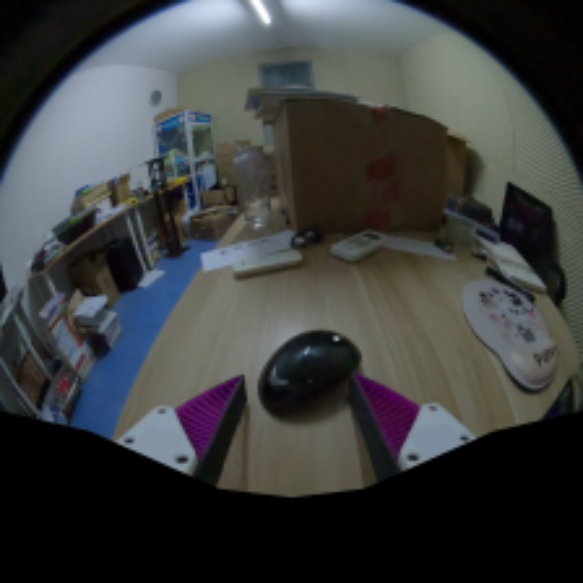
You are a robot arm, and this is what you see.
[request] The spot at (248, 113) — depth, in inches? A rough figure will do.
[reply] about 112 in
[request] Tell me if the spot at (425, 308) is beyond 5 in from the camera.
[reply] yes
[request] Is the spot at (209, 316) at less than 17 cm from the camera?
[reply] no
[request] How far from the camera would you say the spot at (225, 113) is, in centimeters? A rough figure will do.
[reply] about 284 cm
